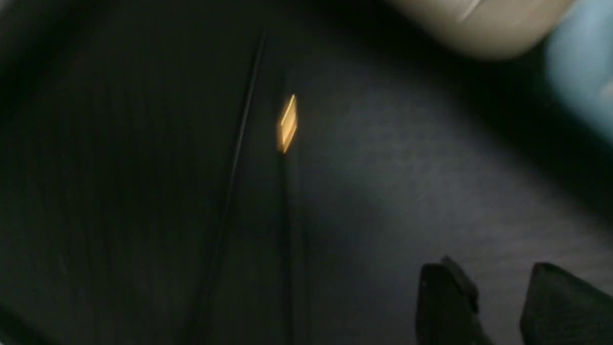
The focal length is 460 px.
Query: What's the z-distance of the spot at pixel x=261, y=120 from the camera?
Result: Its depth is about 26.6 cm.
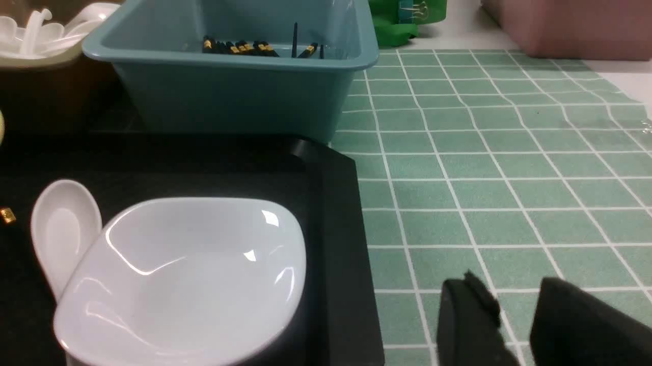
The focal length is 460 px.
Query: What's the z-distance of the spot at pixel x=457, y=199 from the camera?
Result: Its depth is about 35.8 cm.
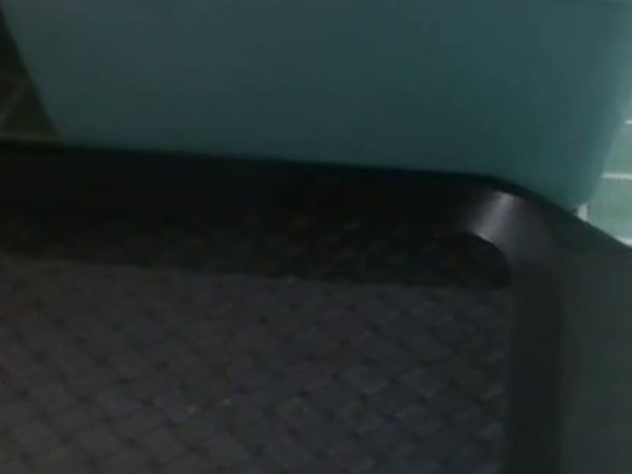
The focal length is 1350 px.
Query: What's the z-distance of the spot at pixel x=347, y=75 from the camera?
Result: Its depth is about 38.6 cm.
